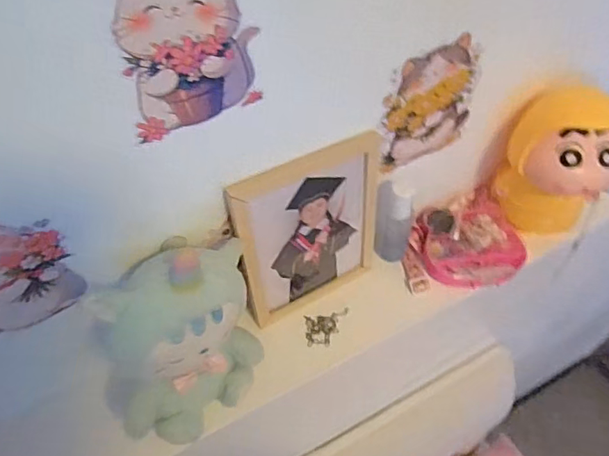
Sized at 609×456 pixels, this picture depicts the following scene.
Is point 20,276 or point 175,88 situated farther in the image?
point 20,276

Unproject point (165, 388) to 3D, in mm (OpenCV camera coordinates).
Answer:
(-142, 163, 522)

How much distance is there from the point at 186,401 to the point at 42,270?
0.20 meters

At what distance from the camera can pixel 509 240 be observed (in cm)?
69.6

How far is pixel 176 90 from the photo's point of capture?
0.40m

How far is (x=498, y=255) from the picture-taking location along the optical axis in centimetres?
69.7

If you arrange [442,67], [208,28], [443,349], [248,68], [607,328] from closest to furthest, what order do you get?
[208,28] < [248,68] < [442,67] < [443,349] < [607,328]

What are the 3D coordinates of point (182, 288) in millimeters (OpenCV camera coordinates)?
(-106, 53, 444)

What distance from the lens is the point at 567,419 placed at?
173.4 centimetres

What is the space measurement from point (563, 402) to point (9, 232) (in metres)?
1.85

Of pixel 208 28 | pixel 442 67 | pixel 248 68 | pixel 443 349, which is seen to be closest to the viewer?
pixel 208 28

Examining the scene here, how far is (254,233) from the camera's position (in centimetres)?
53.3

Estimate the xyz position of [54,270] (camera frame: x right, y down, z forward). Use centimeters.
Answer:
(-22.6, 3.9, 46.4)

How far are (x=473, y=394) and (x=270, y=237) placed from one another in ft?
1.97

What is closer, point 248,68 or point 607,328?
point 248,68

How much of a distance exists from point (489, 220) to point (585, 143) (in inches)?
6.12

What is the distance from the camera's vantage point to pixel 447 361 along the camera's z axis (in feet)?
2.98

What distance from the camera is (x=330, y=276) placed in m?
0.67

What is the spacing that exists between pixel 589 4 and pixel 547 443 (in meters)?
1.40

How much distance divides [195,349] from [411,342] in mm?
480

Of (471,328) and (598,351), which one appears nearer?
(471,328)

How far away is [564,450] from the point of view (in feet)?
5.65

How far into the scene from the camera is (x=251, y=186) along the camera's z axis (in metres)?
0.50
